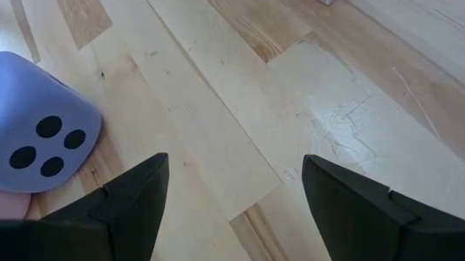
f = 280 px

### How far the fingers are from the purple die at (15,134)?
15.2 centimeters

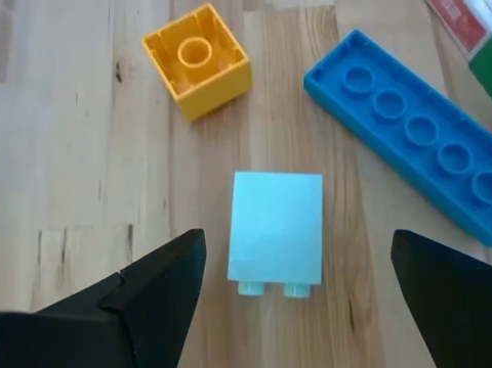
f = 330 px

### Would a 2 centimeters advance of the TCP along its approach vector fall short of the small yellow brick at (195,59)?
yes

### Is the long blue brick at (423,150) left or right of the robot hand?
right

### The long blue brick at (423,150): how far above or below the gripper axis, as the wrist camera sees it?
up 2.5 centimeters

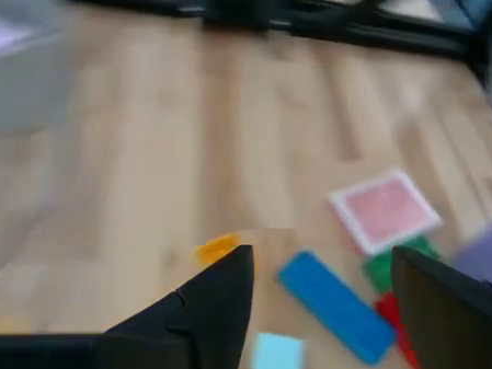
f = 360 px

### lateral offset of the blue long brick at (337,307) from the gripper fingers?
right 2.1 centimeters

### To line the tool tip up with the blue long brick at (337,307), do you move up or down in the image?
down

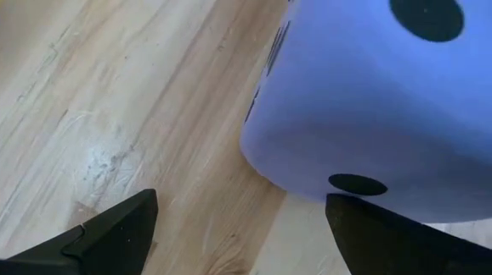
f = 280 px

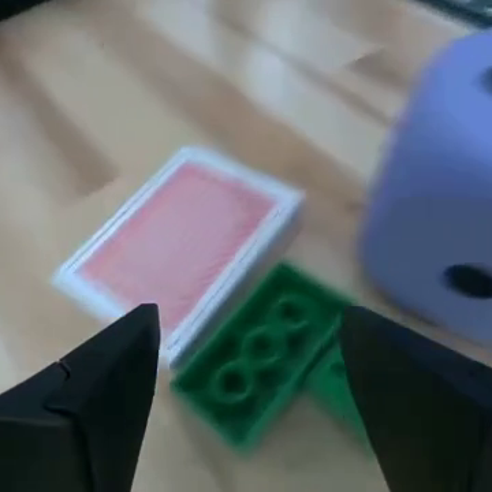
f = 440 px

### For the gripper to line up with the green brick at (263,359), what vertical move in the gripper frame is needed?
down 3.2 centimeters

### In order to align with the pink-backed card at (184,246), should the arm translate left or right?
left

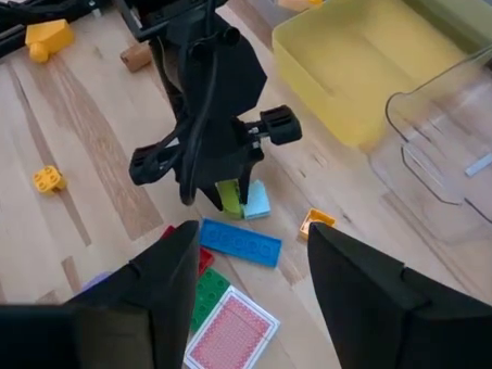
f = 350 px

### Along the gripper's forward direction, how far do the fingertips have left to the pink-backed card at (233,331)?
19.1 centimeters

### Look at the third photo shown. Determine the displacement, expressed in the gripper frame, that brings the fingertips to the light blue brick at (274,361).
left 2.5 centimeters, down 12.5 centimeters, forward 8.7 centimeters

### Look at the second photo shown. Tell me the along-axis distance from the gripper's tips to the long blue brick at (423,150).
2.9 centimeters

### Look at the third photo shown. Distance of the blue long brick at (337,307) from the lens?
27.1 centimeters

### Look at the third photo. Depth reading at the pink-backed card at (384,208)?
32.7 centimeters

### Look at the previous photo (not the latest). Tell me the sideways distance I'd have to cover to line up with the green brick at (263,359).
right 0.6 centimeters

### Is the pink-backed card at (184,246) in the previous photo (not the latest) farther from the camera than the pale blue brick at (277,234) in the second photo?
yes

